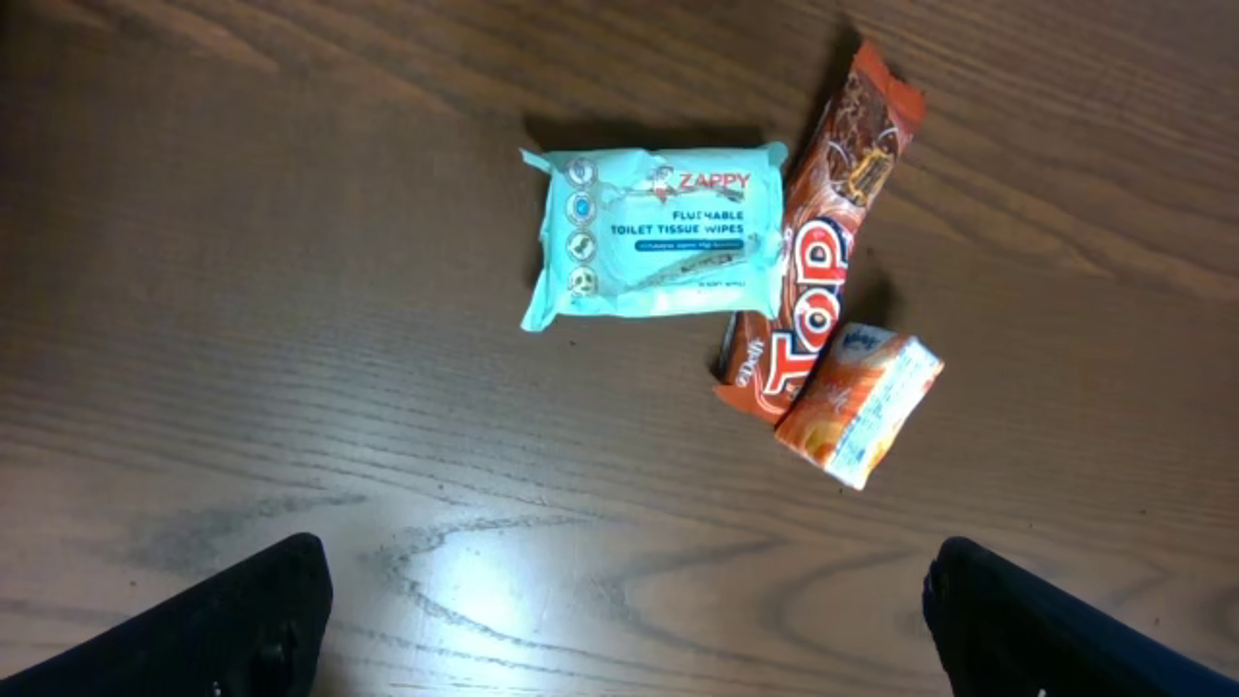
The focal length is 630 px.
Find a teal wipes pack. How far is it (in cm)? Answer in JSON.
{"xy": [664, 219], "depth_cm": 27.4}
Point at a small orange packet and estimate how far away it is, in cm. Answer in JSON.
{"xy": [879, 368], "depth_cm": 28.5}
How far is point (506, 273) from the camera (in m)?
0.293
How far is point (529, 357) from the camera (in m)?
0.302
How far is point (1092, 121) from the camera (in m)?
0.344
